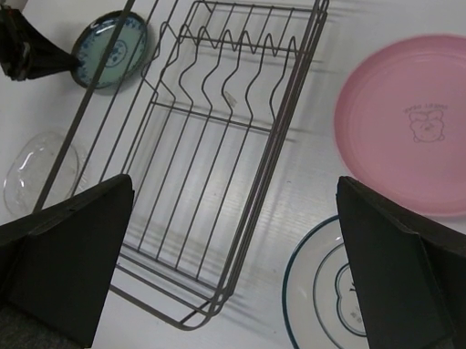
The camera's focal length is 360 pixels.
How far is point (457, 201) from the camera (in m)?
0.349
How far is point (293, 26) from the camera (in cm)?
49.1
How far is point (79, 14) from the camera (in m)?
0.670
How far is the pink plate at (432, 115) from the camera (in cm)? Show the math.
Physical size: about 19.7 cm
Edges: (432, 35), (432, 214)
Size in pixels = 214 - 35 = 179 px
Distance from the camera = focal length * physical size / size in pixels = 360 * 19.7 / 179 = 39.6 cm
